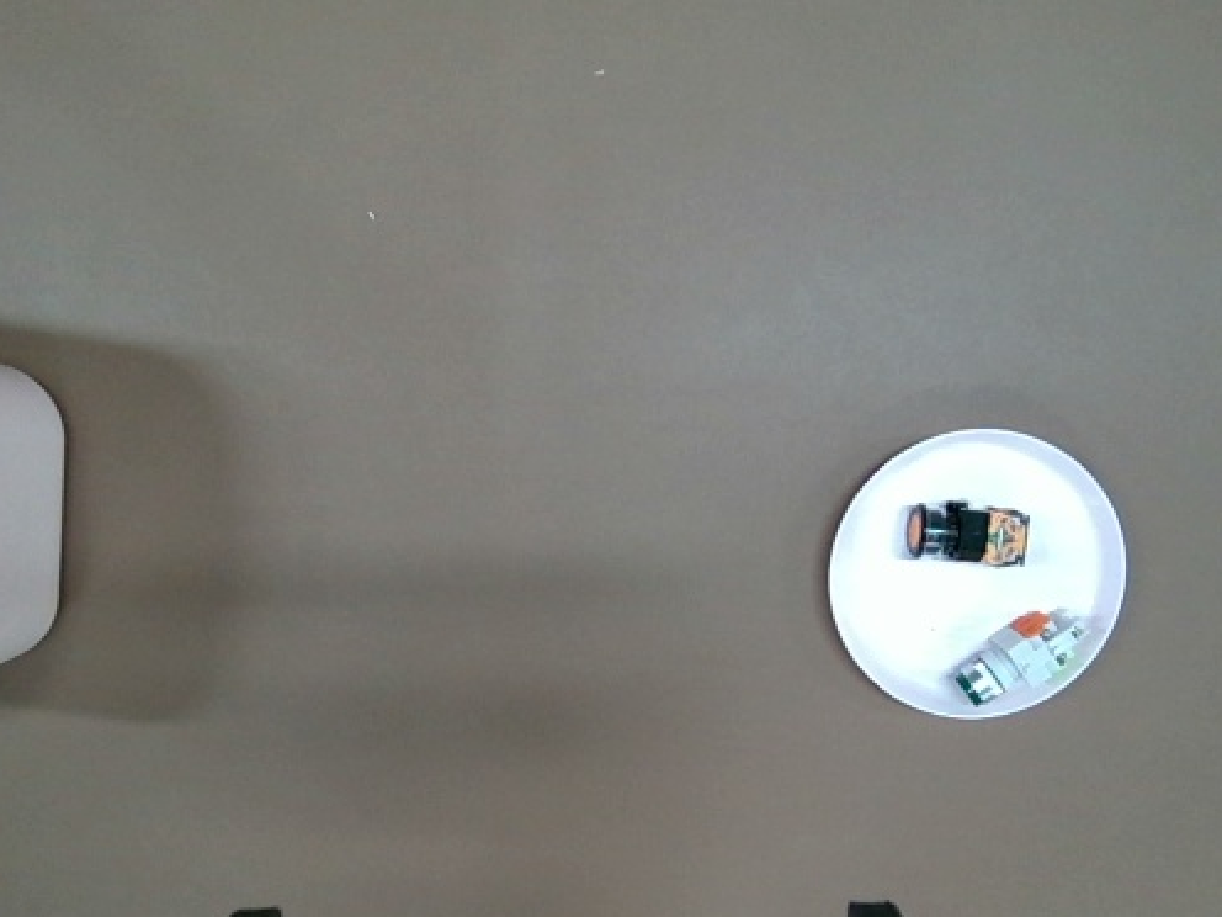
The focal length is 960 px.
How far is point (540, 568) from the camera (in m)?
0.631
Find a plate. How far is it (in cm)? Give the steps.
Position in the image: (910, 615)
Edges: (829, 574), (1124, 574)
Size in the image = 1124 - 829 = 295 px
Actual size ≈ 18.7 cm
Distance from the camera = focal length · actual size / size in the image = 960 · 18.7 / 295 = 60.9 cm
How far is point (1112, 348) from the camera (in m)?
0.591
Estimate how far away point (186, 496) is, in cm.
63.7
